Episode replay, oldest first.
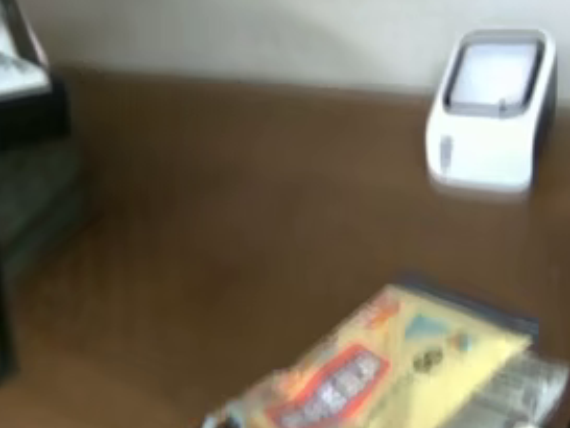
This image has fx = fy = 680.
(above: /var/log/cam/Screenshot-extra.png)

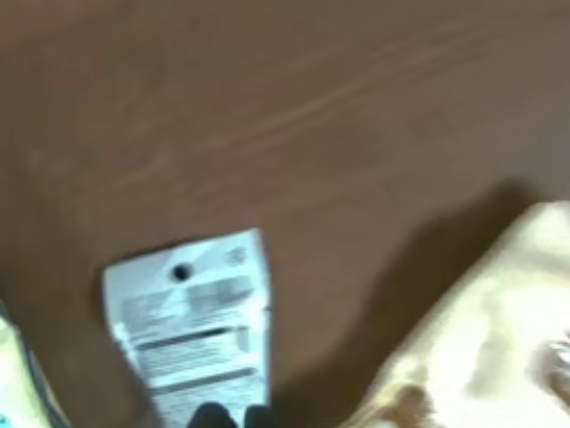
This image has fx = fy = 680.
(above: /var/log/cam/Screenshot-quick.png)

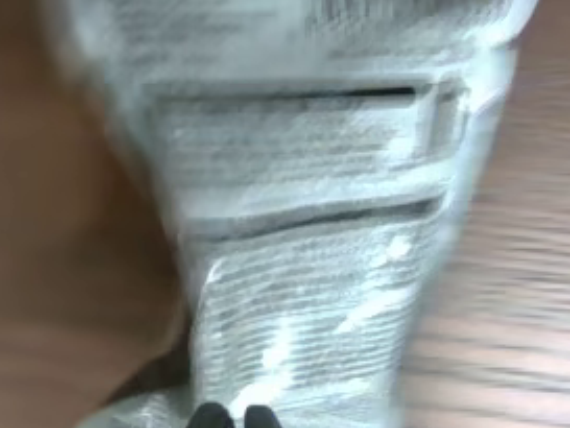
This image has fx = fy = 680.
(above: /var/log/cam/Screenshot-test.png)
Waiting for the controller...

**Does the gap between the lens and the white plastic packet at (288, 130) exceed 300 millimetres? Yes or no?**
No.

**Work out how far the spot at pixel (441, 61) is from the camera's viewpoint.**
123 millimetres.

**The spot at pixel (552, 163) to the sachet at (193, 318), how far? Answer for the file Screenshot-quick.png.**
183 millimetres.

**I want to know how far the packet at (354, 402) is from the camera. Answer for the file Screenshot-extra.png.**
432 millimetres.

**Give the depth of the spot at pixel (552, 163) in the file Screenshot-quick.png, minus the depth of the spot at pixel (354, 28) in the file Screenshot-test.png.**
204 millimetres.

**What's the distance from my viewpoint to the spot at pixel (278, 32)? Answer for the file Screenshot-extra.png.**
800 millimetres.

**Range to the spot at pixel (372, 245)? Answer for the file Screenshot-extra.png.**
589 millimetres.

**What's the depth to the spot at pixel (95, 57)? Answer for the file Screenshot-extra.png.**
1028 millimetres.

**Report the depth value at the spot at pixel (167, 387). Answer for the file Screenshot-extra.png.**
531 millimetres.

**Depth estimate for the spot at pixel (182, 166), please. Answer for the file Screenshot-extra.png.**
759 millimetres.

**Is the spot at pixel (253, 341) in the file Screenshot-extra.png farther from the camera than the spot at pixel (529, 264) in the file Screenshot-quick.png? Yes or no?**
Yes.

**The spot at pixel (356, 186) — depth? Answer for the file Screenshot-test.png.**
132 millimetres.

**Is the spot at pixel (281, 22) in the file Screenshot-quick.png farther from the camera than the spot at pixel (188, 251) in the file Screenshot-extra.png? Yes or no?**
No.

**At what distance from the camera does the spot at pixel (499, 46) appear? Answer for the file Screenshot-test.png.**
124 millimetres.

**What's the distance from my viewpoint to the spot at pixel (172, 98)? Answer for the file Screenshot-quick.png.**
337 millimetres.

